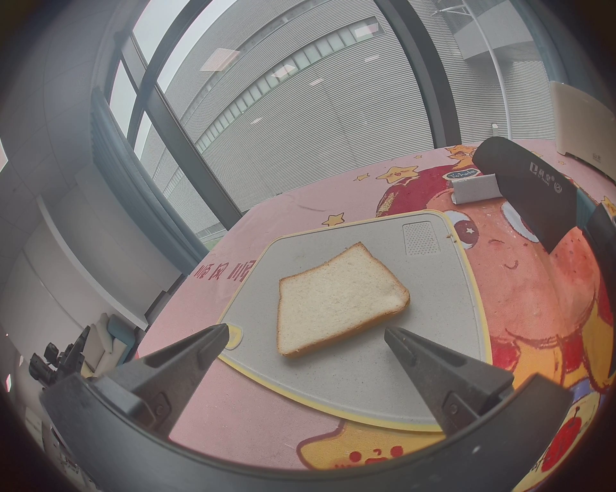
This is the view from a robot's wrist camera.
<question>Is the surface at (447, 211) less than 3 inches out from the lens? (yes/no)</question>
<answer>no</answer>
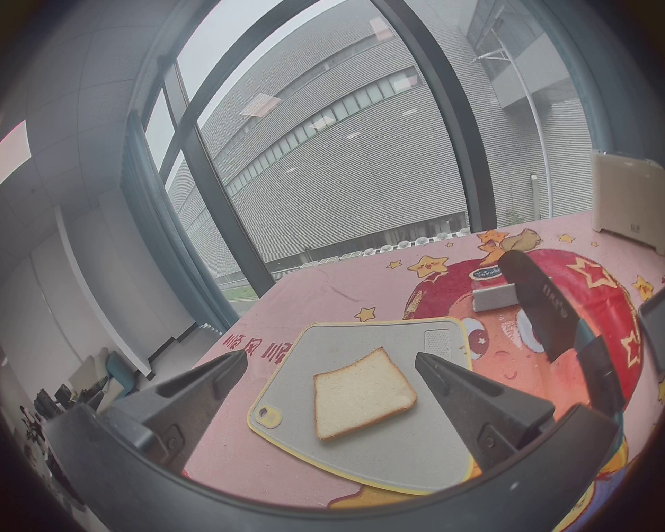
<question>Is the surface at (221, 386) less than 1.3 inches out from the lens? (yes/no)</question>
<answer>no</answer>
